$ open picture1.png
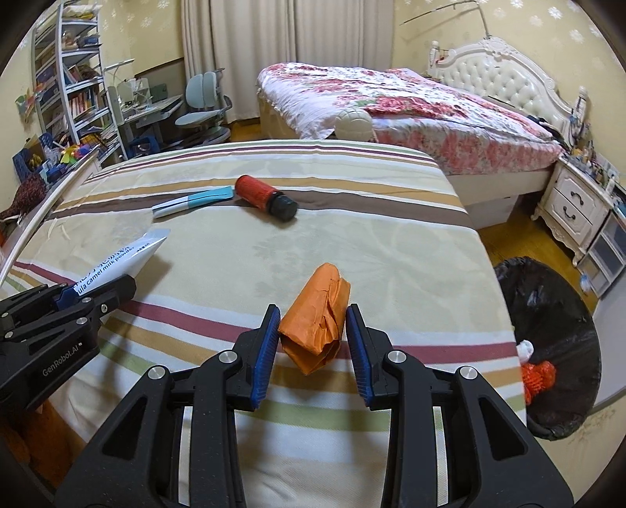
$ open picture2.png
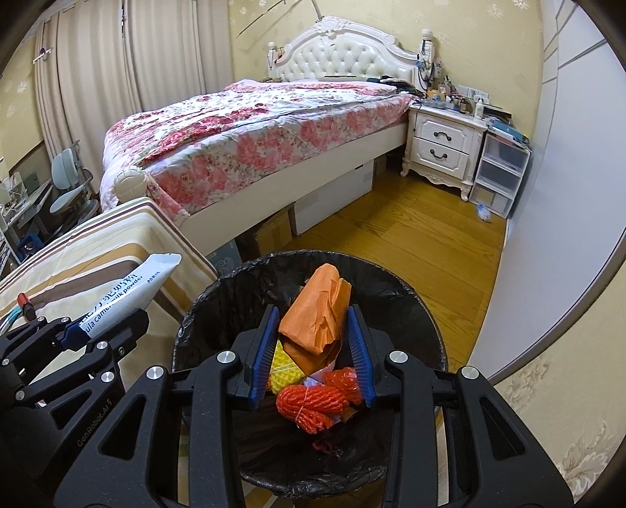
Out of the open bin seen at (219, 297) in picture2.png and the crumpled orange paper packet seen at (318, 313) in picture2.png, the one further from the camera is the open bin.
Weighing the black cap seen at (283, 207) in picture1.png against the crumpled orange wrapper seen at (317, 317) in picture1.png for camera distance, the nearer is the crumpled orange wrapper.
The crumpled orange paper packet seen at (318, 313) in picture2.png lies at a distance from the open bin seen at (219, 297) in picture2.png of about 19.0 cm.
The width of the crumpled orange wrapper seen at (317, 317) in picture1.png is 2.8 cm.
